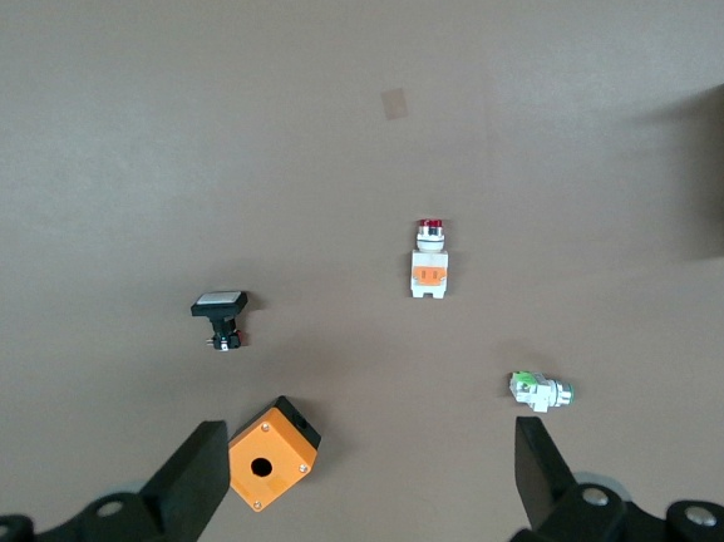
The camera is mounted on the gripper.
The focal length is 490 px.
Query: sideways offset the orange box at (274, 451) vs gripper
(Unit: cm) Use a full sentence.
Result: Compared with the fingertips, the orange box at (274, 451) sits off to the side by 12.5 centimeters to the left.
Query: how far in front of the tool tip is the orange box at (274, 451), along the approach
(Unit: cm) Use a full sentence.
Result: The fingertips would draw even with the orange box at (274, 451) after a forward move of 31.7 centimeters.
